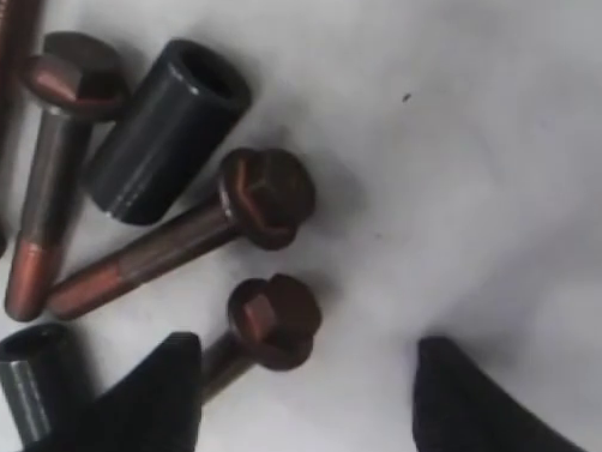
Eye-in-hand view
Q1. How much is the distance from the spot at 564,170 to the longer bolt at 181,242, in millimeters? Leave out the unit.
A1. 73

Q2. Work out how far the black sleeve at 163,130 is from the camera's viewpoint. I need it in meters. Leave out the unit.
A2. 0.104

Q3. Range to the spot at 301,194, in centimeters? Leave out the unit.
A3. 10.9

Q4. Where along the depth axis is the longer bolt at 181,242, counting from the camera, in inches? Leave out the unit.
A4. 4.7

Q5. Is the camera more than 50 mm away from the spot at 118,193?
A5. Yes.

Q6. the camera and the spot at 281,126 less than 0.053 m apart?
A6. No.

